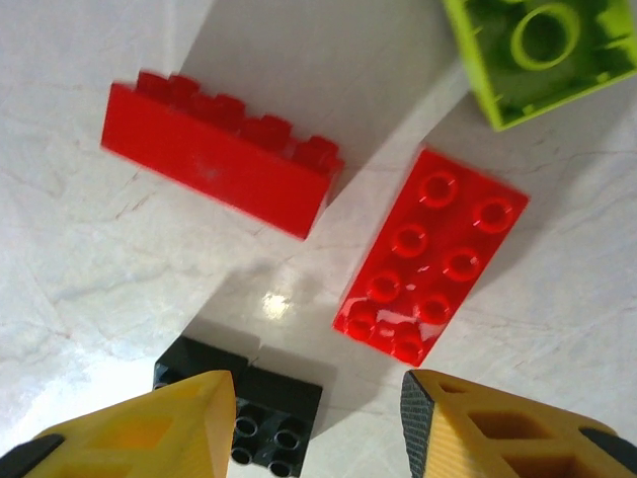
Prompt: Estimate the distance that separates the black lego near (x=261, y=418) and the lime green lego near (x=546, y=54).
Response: 0.145 m

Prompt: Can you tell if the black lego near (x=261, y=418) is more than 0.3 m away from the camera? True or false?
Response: false

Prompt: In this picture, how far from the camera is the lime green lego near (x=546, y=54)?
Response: 0.094 m

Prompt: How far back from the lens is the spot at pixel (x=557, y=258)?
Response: 0.128 m

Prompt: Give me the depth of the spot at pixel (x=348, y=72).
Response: 0.121 m

